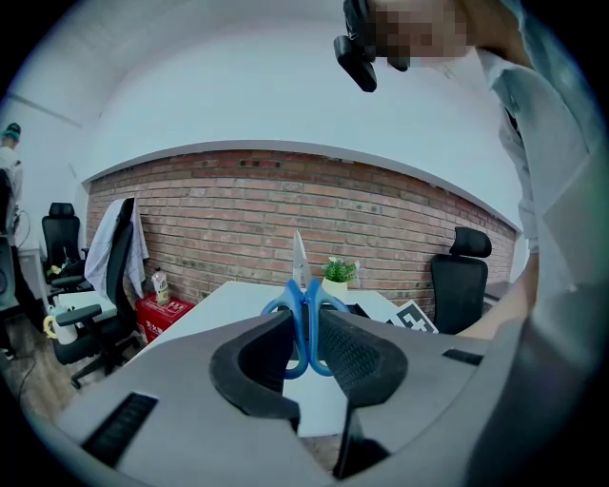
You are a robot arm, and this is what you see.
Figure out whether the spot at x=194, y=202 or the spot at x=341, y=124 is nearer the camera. The spot at x=341, y=124, it seems.
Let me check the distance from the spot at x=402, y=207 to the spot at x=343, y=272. About 21.1 inches apart.
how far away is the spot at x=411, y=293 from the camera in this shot Estimated at 30.6 inches.
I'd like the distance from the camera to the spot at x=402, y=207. I'd estimate 29.3 inches.
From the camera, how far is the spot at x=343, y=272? It's 25.8 inches away.
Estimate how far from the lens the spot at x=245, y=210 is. Somewhere near 28.3 inches.
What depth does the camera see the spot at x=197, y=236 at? I'd estimate 28.3 inches.
